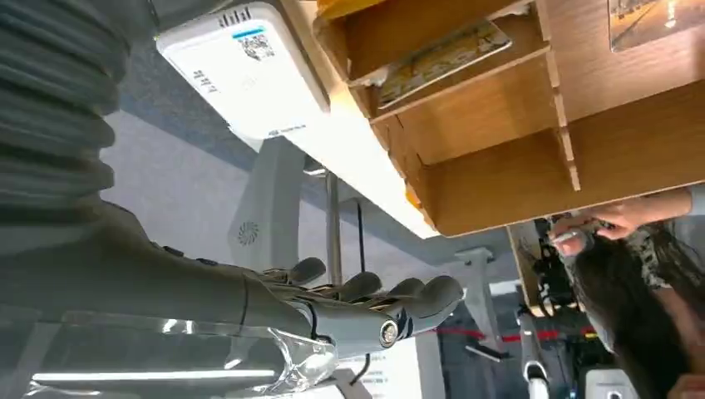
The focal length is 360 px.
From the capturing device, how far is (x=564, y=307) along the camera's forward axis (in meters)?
1.715

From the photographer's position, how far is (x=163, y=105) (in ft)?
4.722

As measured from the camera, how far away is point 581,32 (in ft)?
0.678

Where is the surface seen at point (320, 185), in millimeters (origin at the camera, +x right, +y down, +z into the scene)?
(-202, -100, 2237)

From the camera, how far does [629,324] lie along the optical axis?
730 millimetres

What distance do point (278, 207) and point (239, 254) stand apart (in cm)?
22.7

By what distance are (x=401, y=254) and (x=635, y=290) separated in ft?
9.688

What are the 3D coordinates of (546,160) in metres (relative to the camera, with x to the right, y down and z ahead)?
(0.136, -0.029, 0.252)

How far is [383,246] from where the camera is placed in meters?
3.350

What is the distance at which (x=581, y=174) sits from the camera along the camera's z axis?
9.33 inches

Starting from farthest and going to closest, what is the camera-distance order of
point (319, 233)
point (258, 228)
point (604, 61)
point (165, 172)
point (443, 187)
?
point (319, 233), point (165, 172), point (258, 228), point (443, 187), point (604, 61)

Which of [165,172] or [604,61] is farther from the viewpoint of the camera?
[165,172]

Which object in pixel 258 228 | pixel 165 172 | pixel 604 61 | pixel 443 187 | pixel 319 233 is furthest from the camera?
pixel 319 233

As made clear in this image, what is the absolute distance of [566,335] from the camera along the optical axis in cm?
166.6

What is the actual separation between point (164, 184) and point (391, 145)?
2.149m

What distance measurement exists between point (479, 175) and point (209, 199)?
231.0 cm

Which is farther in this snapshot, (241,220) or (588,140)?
(241,220)

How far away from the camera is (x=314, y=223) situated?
2717 millimetres

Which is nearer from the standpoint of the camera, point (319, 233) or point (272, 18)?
point (272, 18)

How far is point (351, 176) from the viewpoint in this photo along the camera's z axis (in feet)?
1.534

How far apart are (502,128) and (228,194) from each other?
2227 millimetres

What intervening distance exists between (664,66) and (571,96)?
0.051m

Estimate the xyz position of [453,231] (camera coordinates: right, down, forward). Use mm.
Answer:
(75, 22, 269)
